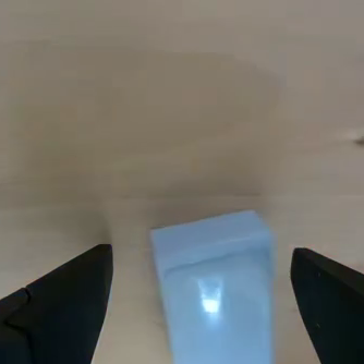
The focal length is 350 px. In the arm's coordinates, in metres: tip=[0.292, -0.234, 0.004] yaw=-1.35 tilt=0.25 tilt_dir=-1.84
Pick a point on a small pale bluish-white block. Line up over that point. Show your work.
Small pale bluish-white block: pixel (214, 294)
Going straight down, the gripper lands at: (200, 261)
Error right in the picture ~ 0.002 m
Error up in the picture ~ -0.007 m
Picture right, in the arm's axes = (cos(yaw), sin(yaw)) = (cos(-1.35), sin(-1.35)) = (0.219, -0.976)
Picture up, in the arm's axes = (-sin(yaw), cos(yaw)) = (0.976, 0.219)
Move = error right * picture right + error up * picture up = 0.002 * (0.219, -0.976) + (-0.007) * (0.976, 0.219) = (-0.006, -0.003) m
Goal = tip + move = (0.292, -0.234) + (-0.006, -0.003) = (0.286, -0.237) m
Length of the move = sqrt((-0.006)**2 + (-0.003)**2) = 0.007 m
Already lined up (within 0.02 m)? 0.007 < 0.02, so yes
